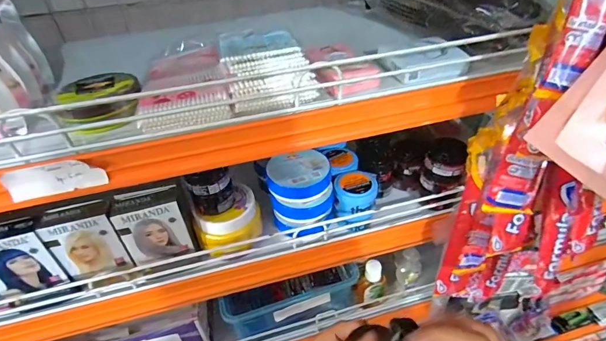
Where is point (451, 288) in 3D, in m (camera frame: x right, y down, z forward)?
(0.194, 0.155, 0.463)

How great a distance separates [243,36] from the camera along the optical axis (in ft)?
1.083

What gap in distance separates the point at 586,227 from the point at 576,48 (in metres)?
0.200

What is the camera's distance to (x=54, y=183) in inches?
11.32

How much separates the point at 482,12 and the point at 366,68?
14.7 cm

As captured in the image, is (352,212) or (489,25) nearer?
(489,25)

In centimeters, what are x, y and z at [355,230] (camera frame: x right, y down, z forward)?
(6.9, 7.9, 45.9)

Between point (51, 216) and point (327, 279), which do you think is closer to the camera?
point (51, 216)

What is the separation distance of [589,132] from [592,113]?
0.014 metres

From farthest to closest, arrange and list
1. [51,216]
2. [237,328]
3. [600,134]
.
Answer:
[237,328]
[51,216]
[600,134]

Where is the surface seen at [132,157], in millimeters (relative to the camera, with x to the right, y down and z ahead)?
(-153, -12, 306)

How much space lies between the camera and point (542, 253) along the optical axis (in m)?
0.382

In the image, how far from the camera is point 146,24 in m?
0.592

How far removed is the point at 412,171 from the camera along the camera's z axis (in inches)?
19.75

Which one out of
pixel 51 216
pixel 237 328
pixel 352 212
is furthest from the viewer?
pixel 237 328

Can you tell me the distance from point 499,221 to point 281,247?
245mm

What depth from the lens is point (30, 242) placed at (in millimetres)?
338

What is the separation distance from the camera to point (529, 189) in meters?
0.335

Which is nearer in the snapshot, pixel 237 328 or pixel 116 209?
pixel 116 209

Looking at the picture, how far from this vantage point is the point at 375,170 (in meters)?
0.486

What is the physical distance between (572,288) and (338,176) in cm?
64.5

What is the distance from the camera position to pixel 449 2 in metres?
0.402

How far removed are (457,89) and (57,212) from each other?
0.430m
